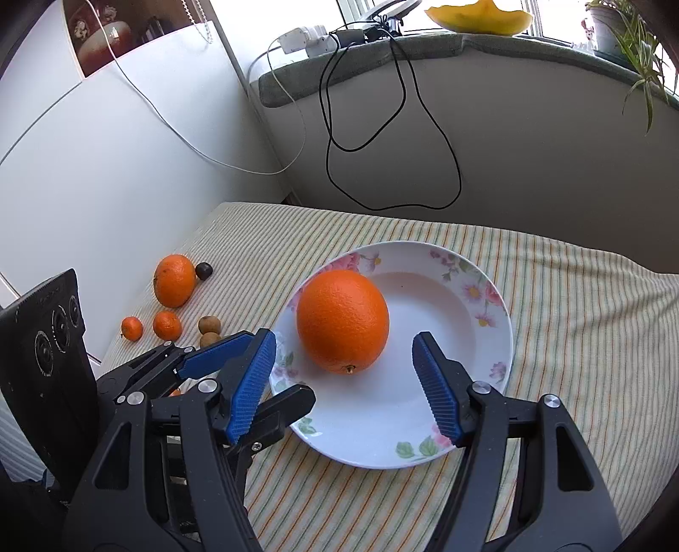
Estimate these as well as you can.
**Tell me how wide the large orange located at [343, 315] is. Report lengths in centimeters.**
roughly 6.2 centimeters

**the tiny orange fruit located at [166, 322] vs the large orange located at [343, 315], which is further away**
The tiny orange fruit.

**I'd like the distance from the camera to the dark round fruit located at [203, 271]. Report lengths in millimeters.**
Looks like 325 millimeters.

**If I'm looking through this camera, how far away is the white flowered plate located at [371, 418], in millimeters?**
Roughly 157 millimeters from the viewpoint.

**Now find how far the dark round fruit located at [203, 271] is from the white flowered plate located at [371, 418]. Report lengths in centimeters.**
I get 28.7 centimeters.

